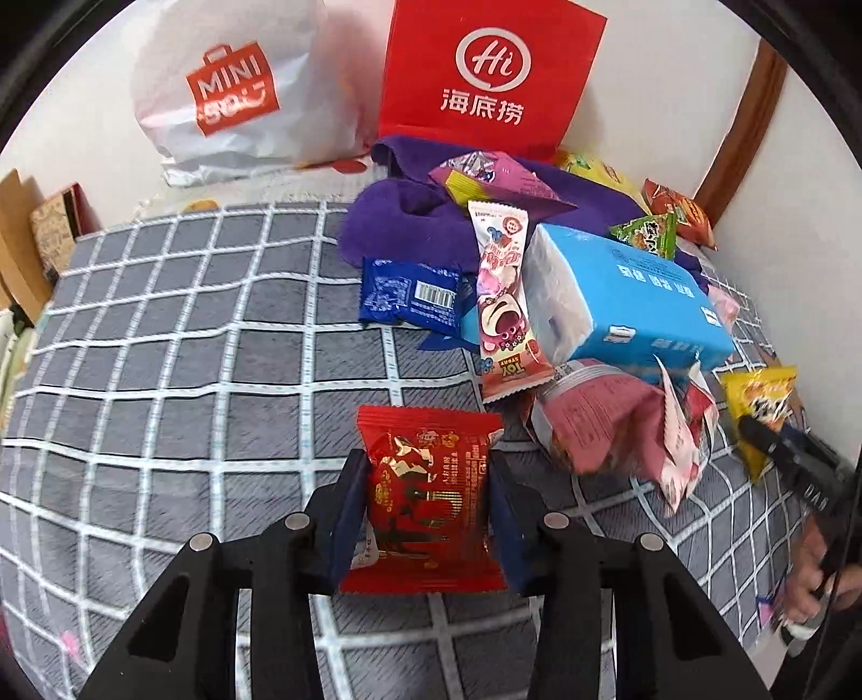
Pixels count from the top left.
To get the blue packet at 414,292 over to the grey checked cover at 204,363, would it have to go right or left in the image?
left
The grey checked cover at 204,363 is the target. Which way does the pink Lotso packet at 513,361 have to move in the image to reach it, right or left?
left
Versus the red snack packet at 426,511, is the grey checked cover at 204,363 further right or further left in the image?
left
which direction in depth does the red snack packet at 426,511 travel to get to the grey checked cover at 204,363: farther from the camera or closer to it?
farther
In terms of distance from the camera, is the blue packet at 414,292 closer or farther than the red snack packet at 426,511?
farther
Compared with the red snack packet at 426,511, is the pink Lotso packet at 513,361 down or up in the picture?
up
